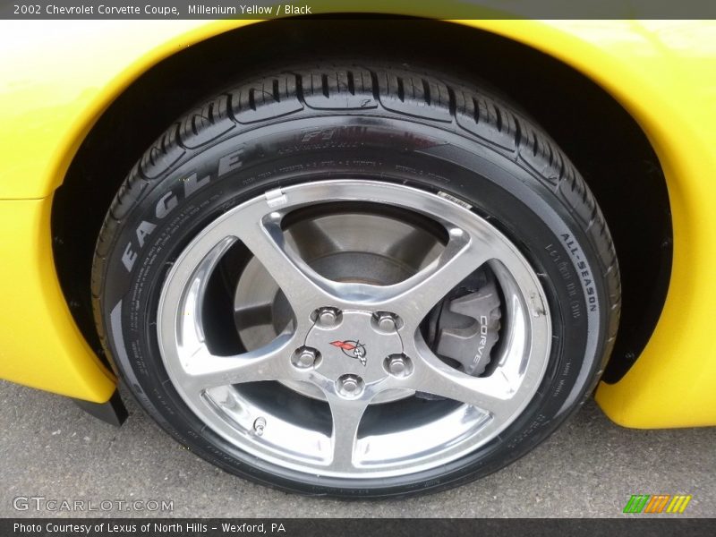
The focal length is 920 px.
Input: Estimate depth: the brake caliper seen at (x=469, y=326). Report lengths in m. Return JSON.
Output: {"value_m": 1.202}
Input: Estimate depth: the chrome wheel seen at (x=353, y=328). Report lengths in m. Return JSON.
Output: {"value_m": 1.120}
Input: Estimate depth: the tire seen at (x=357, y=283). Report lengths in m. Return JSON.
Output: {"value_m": 1.141}
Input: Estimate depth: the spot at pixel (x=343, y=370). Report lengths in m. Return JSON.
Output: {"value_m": 1.164}
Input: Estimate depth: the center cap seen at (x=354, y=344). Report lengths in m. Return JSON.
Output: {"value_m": 1.137}
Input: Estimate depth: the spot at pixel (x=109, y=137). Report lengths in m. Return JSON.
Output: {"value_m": 1.115}
